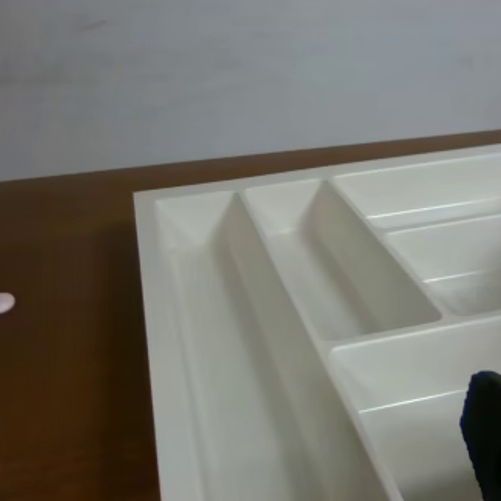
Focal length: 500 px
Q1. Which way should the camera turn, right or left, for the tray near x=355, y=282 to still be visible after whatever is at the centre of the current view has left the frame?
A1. Right.

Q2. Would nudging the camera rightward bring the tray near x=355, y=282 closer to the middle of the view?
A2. Yes.

